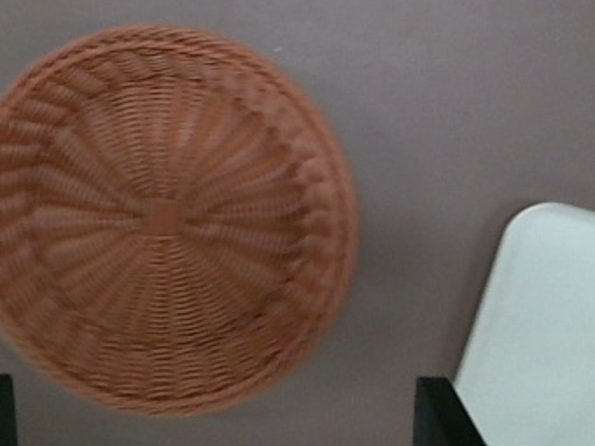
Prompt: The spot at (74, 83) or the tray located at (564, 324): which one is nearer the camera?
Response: Closer: the spot at (74, 83)

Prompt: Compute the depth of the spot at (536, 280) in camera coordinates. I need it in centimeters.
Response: That's 55.3 cm.

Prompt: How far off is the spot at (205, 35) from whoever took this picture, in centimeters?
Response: 46.0 cm from the camera.

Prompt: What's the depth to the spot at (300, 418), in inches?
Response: I'd say 22.9 in.

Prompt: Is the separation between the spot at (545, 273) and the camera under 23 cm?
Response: No

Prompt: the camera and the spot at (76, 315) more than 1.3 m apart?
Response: No

